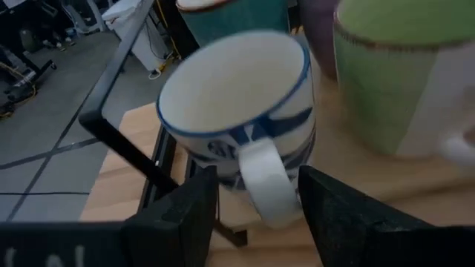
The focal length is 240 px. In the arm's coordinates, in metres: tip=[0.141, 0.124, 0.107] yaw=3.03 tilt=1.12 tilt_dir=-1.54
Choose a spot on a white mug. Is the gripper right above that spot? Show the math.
White mug: pixel (248, 147)
Where the gripper would land: (261, 177)
Error right in the picture ≈ -0.002 m
Error up in the picture ≈ 0.006 m
Picture right, in the arm's axes = (cos(yaw), sin(yaw)) = (cos(3.03), sin(3.03)) = (-0.994, 0.111)
Picture up, in the arm's axes = (-sin(yaw), cos(yaw)) = (-0.111, -0.994)
Move = error right · picture right + error up · picture up = -0.002 · (-0.994, 0.111) + 0.006 · (-0.111, -0.994) = (0.001, -0.006) m
New position = tip + move = (0.141, 0.124) + (0.001, -0.006) = (0.142, 0.118) m
Length of the move = √(0.001² + (-0.006)²) = 0.006 m
Lined up (within 0.02 m)? 0.006 < 0.02, so yes
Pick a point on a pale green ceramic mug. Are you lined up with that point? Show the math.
Pale green ceramic mug: pixel (399, 103)
Where the gripper would land: (261, 177)
Error right in the picture ≈ 0.073 m
Error up in the picture ≈ 0.033 m
Picture right, in the arm's axes = (cos(yaw), sin(yaw)) = (cos(3.03), sin(3.03)) = (-0.994, 0.111)
Picture up, in the arm's axes = (-sin(yaw), cos(yaw)) = (-0.111, -0.994)
Move = error right · picture right + error up · picture up = 0.073 · (-0.994, 0.111) + 0.033 · (-0.111, -0.994) = (-0.076, -0.025) m
New position = tip + move = (0.141, 0.124) + (-0.076, -0.025) = (0.065, 0.099) m
Length of the move = √((-0.076)² + (-0.025)²) = 0.080 m
Lined up (within 0.02 m)? 0.080 ≥ 0.02, so no
